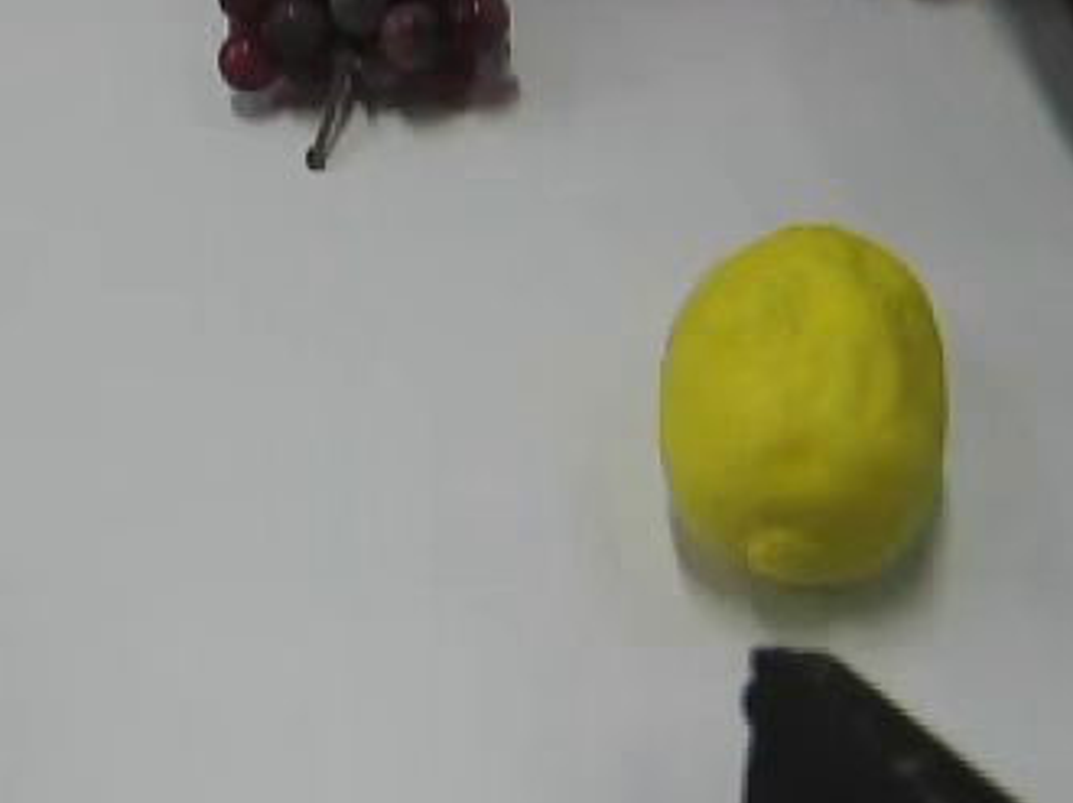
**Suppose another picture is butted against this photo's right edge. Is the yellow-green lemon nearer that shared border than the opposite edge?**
Yes

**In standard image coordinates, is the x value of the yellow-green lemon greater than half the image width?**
Yes

